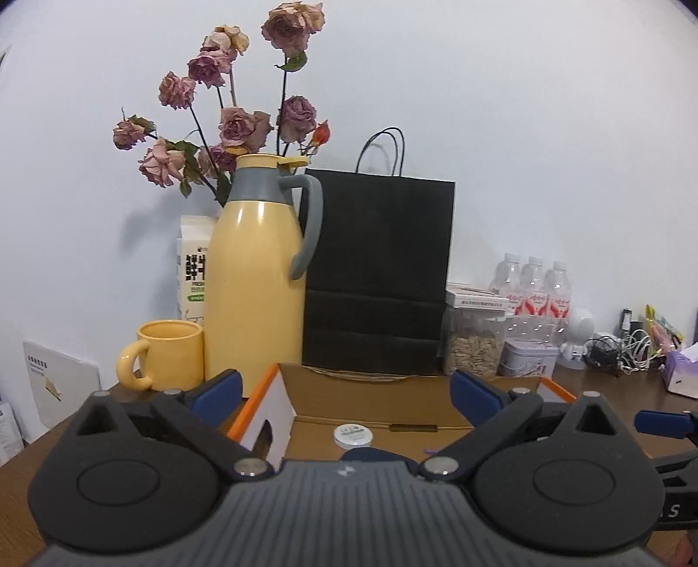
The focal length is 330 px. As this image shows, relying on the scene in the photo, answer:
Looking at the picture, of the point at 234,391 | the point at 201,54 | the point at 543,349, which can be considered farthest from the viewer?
the point at 543,349

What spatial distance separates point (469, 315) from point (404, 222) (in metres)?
0.182

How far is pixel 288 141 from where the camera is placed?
1.432ft

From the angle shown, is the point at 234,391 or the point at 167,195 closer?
the point at 234,391

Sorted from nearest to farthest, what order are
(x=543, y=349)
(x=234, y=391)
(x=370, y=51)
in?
(x=234, y=391), (x=543, y=349), (x=370, y=51)

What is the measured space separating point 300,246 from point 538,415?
357 mm

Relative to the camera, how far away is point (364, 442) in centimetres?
30.8

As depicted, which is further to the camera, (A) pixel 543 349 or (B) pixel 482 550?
(A) pixel 543 349

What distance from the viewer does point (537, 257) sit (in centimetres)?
61.6

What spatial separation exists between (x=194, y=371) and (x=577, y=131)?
0.921 m

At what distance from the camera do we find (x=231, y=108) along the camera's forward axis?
38.8 centimetres

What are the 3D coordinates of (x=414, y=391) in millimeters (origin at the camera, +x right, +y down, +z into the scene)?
(75, 110, 347)

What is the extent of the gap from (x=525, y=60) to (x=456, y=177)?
1.277 feet

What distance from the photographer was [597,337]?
58.8 centimetres

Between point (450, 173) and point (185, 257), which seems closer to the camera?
point (185, 257)

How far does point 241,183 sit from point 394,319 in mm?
312

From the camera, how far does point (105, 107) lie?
583mm

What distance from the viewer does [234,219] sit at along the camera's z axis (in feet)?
1.232

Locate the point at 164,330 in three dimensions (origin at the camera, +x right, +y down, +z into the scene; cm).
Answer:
(-26.4, 5.6, 41.7)

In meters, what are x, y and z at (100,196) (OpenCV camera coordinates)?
(-0.619, -0.240, 0.619)

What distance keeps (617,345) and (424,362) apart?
1.631ft

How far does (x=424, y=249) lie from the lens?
0.507 m

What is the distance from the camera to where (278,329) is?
395 mm
